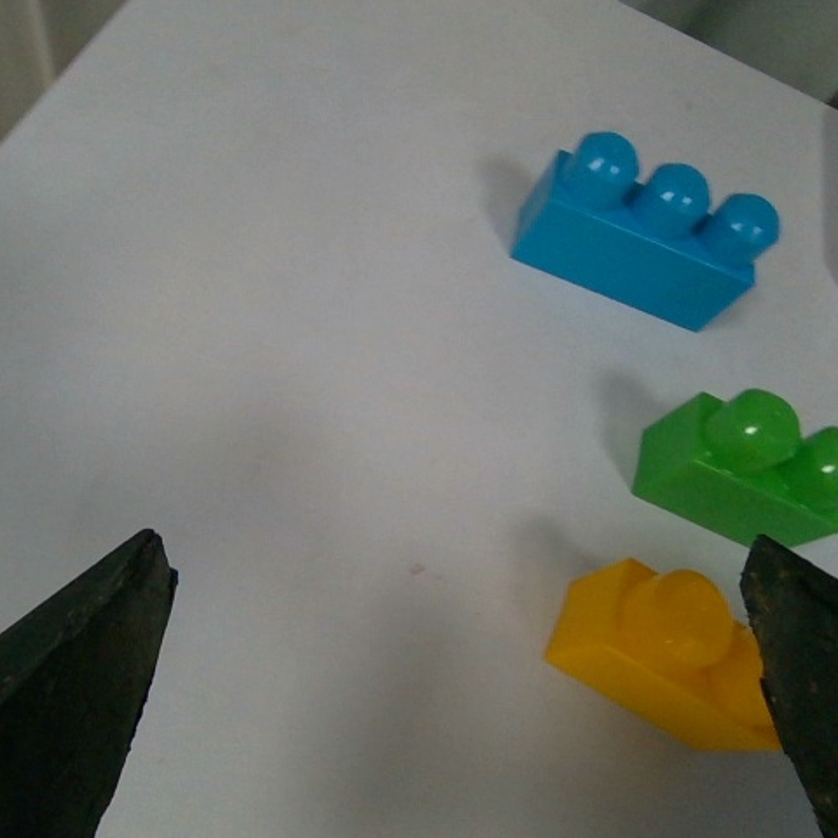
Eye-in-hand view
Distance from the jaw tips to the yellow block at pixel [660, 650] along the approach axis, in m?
about 0.054 meters
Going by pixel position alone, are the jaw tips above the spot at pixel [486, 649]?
yes
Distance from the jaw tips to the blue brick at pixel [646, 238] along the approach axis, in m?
about 0.197 meters
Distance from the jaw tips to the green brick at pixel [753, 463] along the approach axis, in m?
about 0.116 meters
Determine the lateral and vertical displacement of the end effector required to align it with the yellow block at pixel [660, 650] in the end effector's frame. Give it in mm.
65 millimeters to the right, 79 millimeters down
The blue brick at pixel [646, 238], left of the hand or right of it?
right
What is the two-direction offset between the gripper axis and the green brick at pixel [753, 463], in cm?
11.4 centimeters to the right, 5.9 centimeters down
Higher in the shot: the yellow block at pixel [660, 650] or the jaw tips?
the jaw tips
